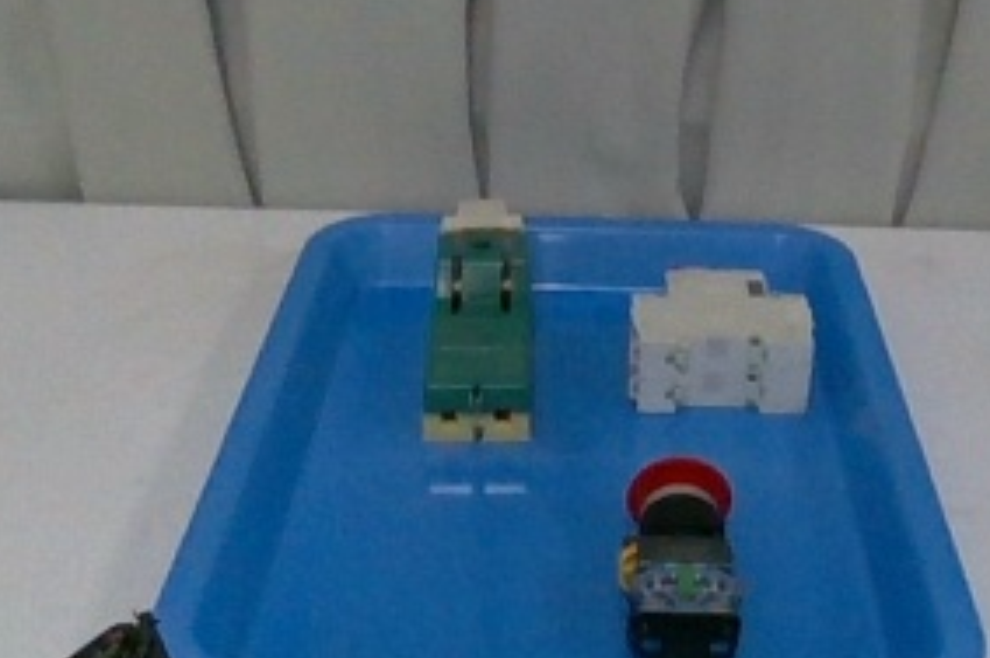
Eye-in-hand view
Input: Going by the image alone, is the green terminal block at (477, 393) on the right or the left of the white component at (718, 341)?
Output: left
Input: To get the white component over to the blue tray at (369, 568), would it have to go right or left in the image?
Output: left
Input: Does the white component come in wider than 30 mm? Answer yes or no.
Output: yes
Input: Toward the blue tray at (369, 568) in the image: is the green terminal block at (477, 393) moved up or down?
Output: down
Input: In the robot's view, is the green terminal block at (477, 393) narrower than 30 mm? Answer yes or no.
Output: no
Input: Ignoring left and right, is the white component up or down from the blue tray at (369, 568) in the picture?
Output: up
